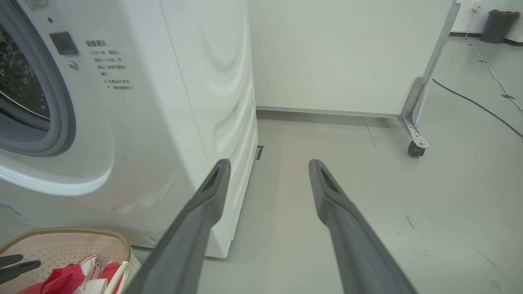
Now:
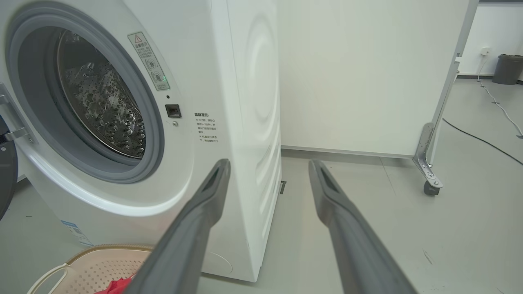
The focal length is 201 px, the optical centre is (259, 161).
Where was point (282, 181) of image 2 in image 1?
[259, 146]
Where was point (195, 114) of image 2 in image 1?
[87, 43]
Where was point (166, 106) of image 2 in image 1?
[52, 36]
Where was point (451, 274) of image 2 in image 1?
[432, 239]
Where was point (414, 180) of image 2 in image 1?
[398, 140]
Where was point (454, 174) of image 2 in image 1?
[439, 134]
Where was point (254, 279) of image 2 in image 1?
[223, 255]
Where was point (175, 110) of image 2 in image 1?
[67, 42]
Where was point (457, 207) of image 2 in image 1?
[440, 169]
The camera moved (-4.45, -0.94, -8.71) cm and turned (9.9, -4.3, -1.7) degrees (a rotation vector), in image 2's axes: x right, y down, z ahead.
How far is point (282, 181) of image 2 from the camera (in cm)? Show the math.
In image 1: (259, 146)
Lens distortion: small
With the camera's turn undone = (259, 146) rotated by (-9.9, 4.3, 1.7) degrees = (274, 181)
Disparity in x = 274 - 282 = -8 px, too small to triangulate
Estimated depth ≈ 91.2 cm
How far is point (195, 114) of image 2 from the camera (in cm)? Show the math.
In image 1: (87, 43)
Lens distortion: small
With the camera's turn undone = (87, 43) rotated by (-9.9, 4.3, 1.7) degrees = (126, 87)
Disparity in x = 126 - 195 = -69 px
Pixels from centre = 126 - 259 = -133 px
Depth = (focal length × move right - pixels from centre × move ahead) / disparity = (201 × (-4.45) - (-133) × (-8.71)) / (-69) = (-894.45 - 1158.43) / (-69) = -2052.88 / (-69) = 29.8 cm
